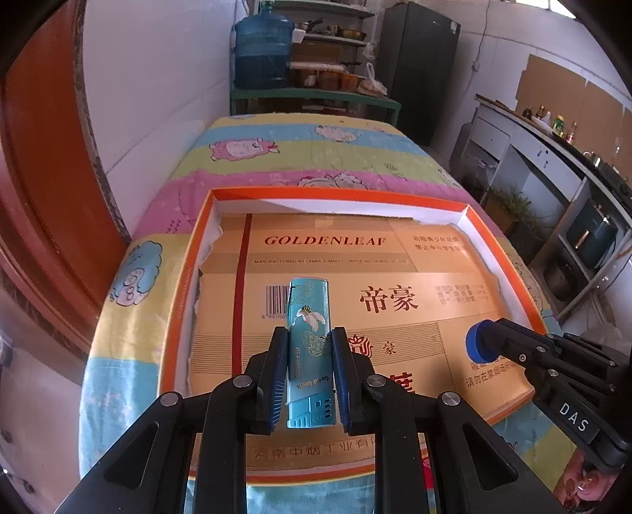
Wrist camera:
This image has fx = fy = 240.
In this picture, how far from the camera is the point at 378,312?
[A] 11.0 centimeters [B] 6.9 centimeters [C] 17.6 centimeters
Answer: C
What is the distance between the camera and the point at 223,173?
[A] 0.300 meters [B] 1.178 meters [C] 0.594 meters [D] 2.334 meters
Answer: A
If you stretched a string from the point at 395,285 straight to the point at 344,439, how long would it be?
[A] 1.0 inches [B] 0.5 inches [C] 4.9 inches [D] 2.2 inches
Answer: C
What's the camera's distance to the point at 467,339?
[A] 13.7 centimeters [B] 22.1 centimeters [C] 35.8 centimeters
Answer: A
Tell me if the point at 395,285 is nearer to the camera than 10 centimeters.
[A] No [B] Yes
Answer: A
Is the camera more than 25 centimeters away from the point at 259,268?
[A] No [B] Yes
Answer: A
